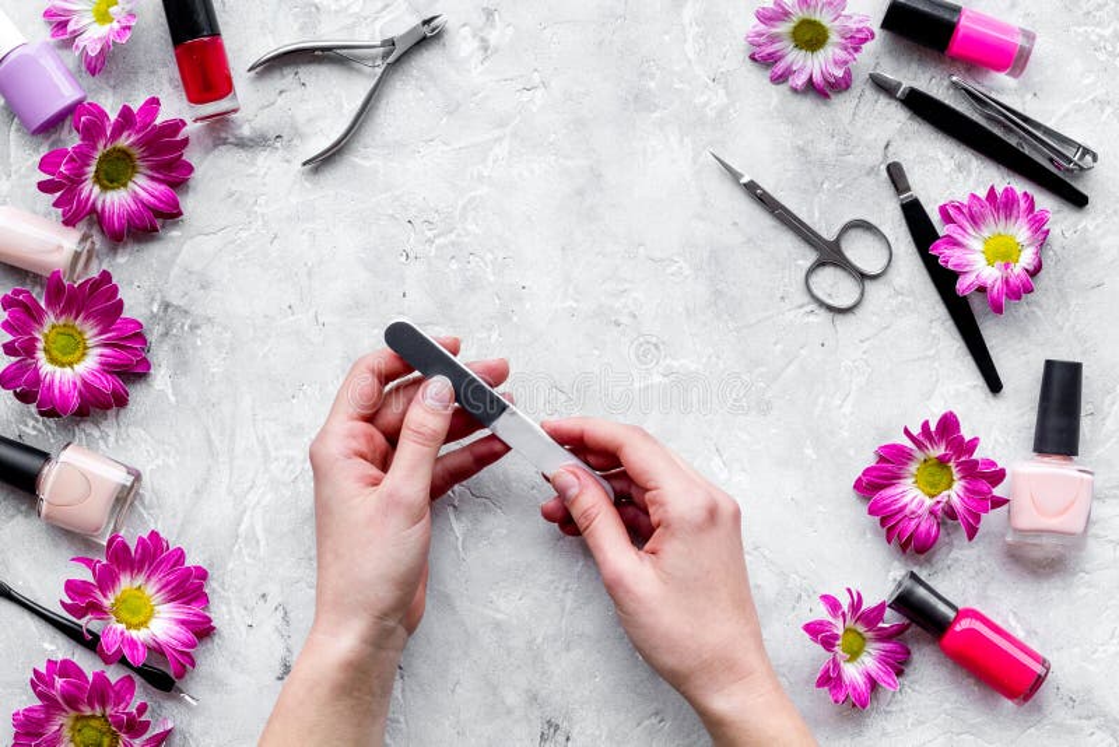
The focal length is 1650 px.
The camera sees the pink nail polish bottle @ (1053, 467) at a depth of 64 centimeters.
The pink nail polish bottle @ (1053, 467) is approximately 3 centimeters in width.
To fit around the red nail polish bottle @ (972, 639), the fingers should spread 2 centimeters.
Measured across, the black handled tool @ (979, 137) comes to 1 centimeter.
